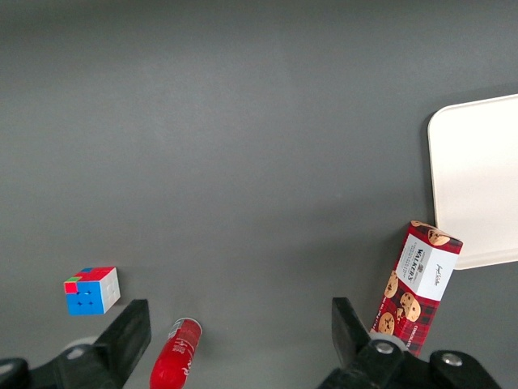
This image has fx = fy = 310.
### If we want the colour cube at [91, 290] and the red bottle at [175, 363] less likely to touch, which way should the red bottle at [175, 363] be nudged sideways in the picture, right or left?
right

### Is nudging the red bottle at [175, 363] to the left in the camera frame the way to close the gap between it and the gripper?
no

